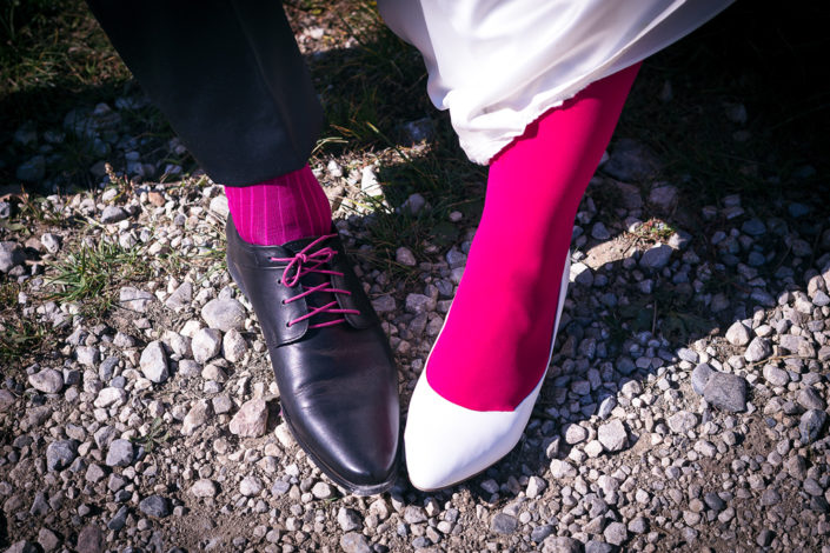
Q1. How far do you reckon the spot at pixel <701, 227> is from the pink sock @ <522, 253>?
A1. I'd say 24.8 centimeters.

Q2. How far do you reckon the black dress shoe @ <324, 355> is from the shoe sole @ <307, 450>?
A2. I'd say 7.6 centimeters.

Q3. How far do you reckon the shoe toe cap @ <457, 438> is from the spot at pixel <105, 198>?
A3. I'd say 47.4 centimeters.

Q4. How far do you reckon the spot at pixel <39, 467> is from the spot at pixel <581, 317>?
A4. I'd say 48.7 centimeters.

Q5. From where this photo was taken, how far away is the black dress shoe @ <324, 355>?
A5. Maybe 65.3 centimeters.

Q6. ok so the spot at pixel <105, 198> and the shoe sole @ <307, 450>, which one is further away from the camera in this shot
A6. Farther: the spot at pixel <105, 198>

